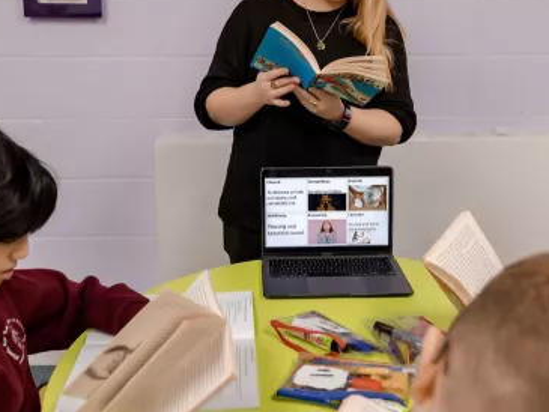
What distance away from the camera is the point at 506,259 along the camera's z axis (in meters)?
2.76

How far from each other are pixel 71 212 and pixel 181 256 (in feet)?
1.48

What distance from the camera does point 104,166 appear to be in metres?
2.75

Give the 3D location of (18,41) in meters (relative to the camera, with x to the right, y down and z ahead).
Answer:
(-0.87, -0.56, 2.60)

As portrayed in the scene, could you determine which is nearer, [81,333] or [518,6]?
[81,333]

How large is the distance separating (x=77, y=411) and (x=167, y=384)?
157 millimetres

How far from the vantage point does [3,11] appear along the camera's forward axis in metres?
2.56

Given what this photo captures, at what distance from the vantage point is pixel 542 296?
0.72m

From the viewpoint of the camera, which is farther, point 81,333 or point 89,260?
point 89,260

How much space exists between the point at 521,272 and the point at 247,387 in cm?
71

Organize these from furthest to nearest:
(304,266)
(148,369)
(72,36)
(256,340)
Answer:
(72,36), (304,266), (256,340), (148,369)

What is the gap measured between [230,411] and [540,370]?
2.28ft

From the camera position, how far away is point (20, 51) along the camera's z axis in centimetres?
261

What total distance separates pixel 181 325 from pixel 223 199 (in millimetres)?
1046

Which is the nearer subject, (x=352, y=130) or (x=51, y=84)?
(x=352, y=130)

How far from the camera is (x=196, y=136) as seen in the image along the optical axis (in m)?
2.69

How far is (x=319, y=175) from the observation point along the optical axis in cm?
189

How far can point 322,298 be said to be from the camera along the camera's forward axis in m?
1.71

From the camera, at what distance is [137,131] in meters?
2.71

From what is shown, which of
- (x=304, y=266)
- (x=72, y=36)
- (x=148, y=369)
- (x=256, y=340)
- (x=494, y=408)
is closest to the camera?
(x=494, y=408)

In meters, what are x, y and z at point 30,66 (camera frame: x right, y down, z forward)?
(-0.83, -0.48, 2.62)

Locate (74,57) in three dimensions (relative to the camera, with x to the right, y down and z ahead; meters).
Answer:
(-0.68, -0.51, 2.62)

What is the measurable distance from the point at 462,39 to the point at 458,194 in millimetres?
542
